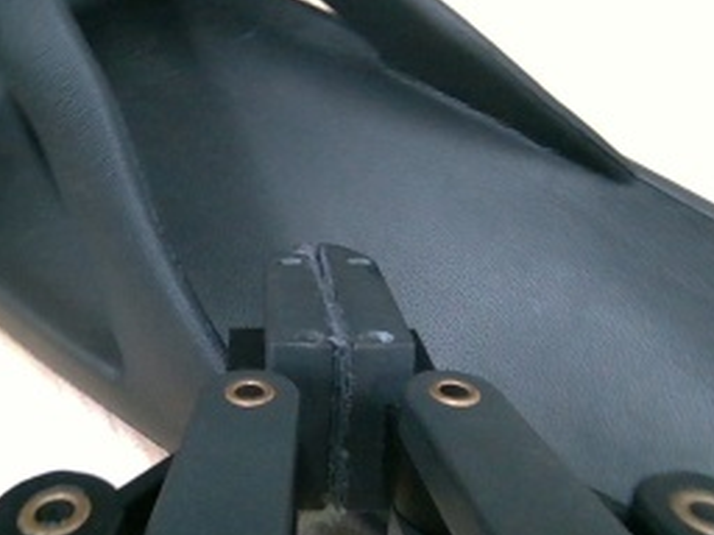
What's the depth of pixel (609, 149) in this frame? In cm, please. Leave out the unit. 15.4
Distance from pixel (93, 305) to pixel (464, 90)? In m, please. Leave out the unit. 0.108
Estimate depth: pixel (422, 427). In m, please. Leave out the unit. 0.069
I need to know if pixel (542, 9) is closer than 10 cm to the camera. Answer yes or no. no
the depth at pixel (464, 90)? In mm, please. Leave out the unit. 159
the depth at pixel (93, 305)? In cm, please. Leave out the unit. 14.2
